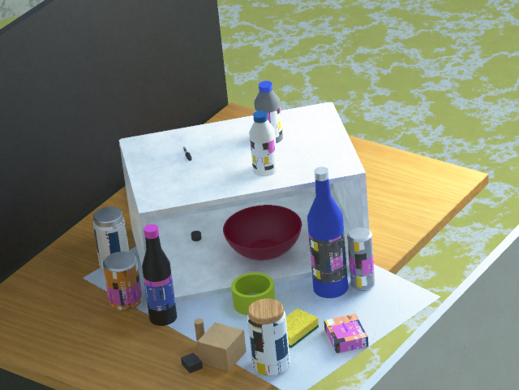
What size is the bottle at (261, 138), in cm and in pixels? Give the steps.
Real size ≈ 14.6 cm
Opposite edges: (259, 110), (266, 176)
Apparent size = √((266 - 259)² + (176 - 110)²) = 66 px
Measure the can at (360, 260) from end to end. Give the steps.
Real size ≈ 14.0 cm
Opposite edges: (358, 227), (363, 290)
Apparent size = √((363 - 358)² + (290 - 227)²) = 63 px
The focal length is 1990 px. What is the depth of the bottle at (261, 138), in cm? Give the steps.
Distance = focal length × real size / apparent size = 1990 × 14.6 / 66 = 440.2 cm
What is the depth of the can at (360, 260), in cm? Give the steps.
Distance = focal length × real size / apparent size = 1990 × 14.0 / 63 = 442.2 cm
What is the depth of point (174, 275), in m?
4.38
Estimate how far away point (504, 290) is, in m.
4.19
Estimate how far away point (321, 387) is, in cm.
548.0
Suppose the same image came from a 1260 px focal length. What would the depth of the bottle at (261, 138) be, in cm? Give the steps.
Distance = focal length × real size / apparent size = 1260 × 14.6 / 66 = 278.7 cm
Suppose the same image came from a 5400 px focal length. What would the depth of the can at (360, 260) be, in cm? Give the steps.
Distance = focal length × real size / apparent size = 5400 × 14.0 / 63 = 1200.0 cm
